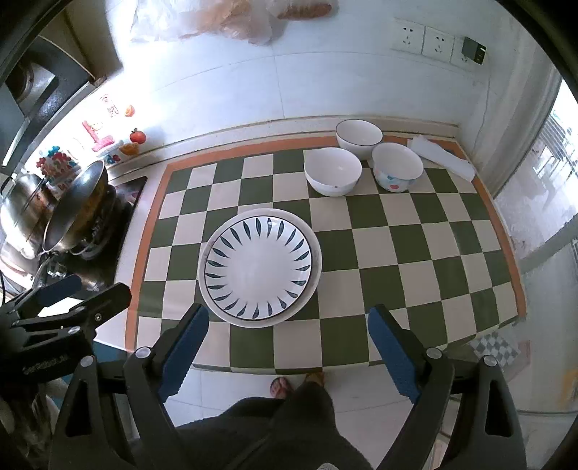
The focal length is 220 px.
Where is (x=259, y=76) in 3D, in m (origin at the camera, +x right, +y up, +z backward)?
(-0.066, 0.388, -0.406)

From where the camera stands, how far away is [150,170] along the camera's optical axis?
579mm

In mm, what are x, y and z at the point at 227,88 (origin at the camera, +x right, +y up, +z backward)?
(-146, 374, -426)

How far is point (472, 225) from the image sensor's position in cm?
37.4

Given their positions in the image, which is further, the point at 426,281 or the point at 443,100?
the point at 443,100

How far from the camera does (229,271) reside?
1.222ft

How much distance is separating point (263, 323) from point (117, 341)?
36.1cm

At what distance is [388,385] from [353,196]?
975mm

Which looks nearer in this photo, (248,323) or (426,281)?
(248,323)

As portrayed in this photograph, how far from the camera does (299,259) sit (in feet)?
1.17

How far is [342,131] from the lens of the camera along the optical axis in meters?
0.47

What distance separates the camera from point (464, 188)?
1.367ft

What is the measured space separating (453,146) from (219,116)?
67.6cm

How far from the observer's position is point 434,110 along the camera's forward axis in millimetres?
448

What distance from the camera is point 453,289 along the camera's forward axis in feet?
1.06

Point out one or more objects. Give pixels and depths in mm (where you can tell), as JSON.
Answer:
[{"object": "folded white cloth", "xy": [441, 156], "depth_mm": 453}, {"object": "metal wok", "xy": [76, 203]}]

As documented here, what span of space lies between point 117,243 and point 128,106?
0.38 meters

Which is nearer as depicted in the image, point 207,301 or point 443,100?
point 207,301
